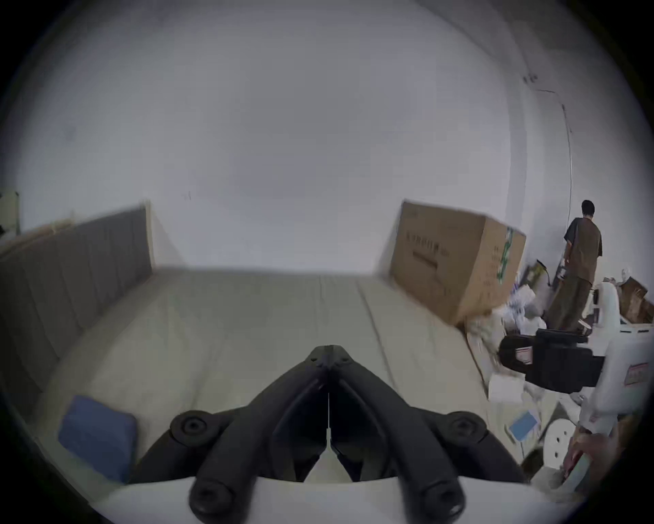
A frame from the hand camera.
(1) camera to point (361, 298) distance pls
(in cm)
Solution: Point (361, 298) is at a depth of 89 cm.
(2) What's the distance from my viewpoint to point (487, 246)? (in cm)
Solution: The z-distance from the camera to point (487, 246) is 62 cm.
(3) Is point (205, 375) nearer to the camera than point (337, 234), or the other way round?
Solution: Between point (337, 234) and point (205, 375), the one that comes first in depth is point (205, 375).
(4) How far is point (466, 159) from where the picture was taken? (in cm)
Solution: From where the picture was taken, point (466, 159) is about 108 cm away.
(5) is point (462, 153) further away than 200 cm from cam
Reply YES or NO.
Solution: NO
